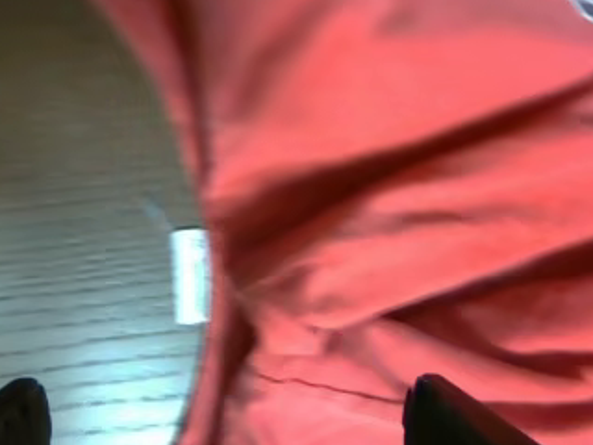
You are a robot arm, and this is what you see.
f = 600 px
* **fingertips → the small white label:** 104 millimeters.
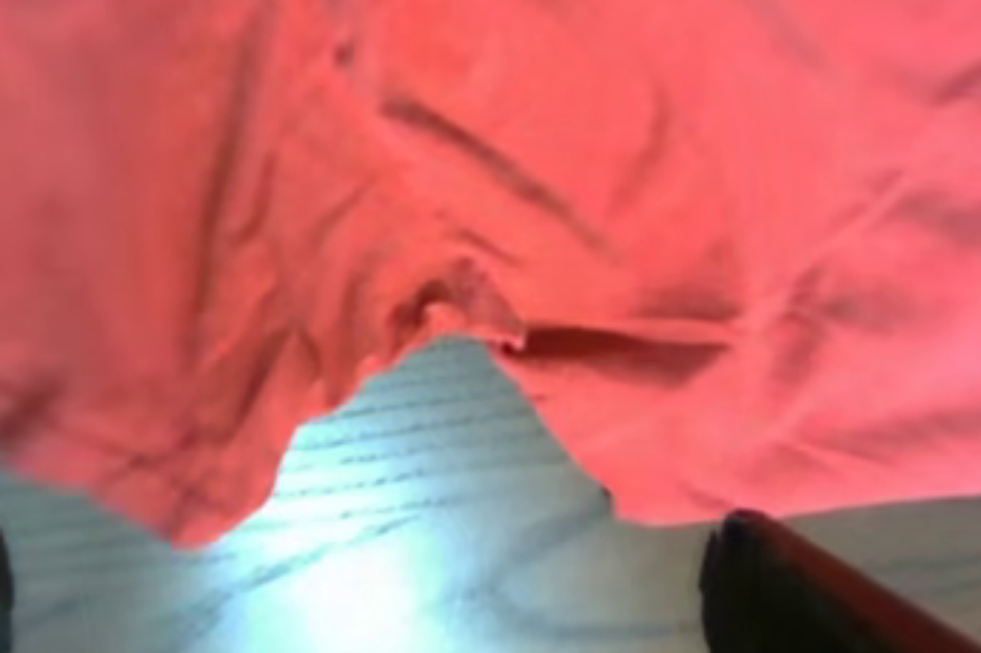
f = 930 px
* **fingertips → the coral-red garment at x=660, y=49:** 218 millimeters.
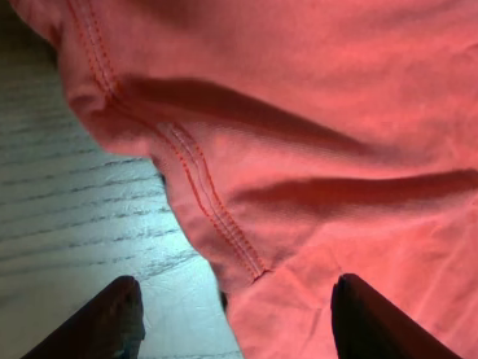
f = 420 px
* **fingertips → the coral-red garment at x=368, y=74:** 116 millimeters.
